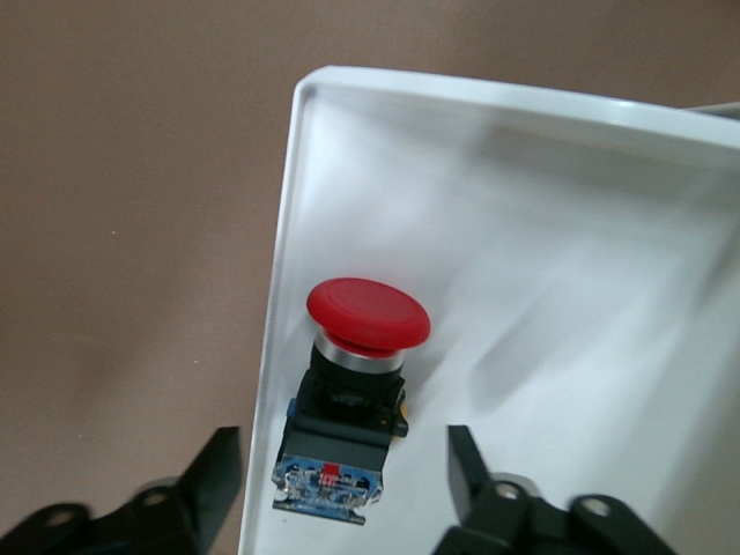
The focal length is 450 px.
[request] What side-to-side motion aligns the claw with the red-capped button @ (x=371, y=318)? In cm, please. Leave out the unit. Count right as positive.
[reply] +1.0
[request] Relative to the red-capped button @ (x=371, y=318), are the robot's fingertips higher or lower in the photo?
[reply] lower
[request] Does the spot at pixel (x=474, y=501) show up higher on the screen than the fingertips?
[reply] no
